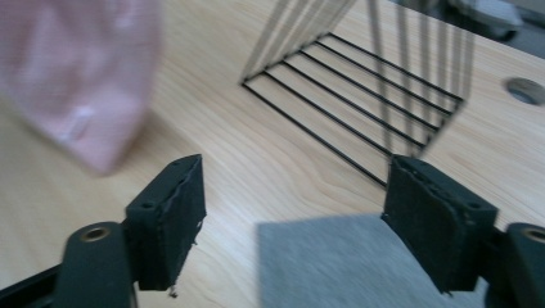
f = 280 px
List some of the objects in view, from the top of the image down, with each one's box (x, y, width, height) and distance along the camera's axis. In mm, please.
black wire rack: [240, 0, 233, 187]; 298 mm
gray cloth: [258, 214, 228, 94]; 196 mm

